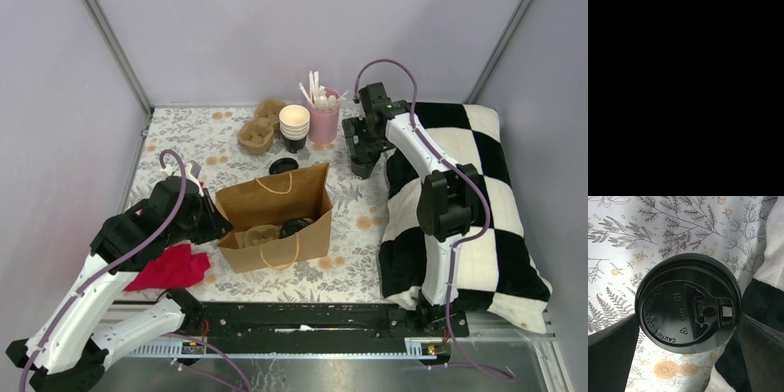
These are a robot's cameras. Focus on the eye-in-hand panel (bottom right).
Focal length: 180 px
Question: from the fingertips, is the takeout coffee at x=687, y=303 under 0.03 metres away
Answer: Yes

